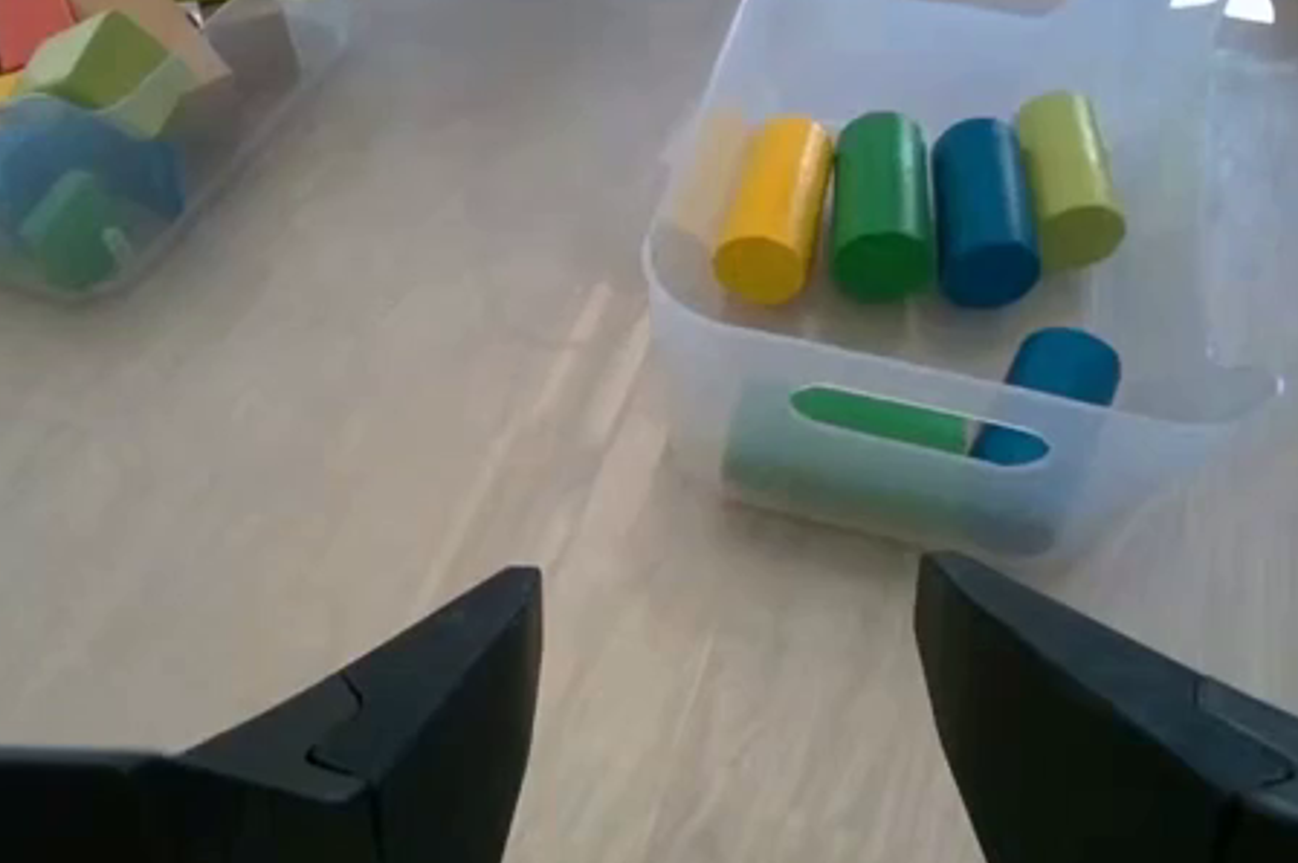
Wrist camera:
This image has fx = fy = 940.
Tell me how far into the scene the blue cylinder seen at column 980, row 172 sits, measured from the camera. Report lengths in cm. 29.7 centimetres.
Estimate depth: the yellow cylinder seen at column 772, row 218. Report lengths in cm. 28.8 centimetres.
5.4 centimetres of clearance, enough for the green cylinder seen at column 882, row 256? Yes.
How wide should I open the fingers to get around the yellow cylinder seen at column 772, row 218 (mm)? 27 millimetres.
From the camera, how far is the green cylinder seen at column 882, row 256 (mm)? 288 millimetres.
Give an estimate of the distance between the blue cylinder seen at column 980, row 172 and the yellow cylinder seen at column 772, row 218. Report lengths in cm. 7.1 centimetres.
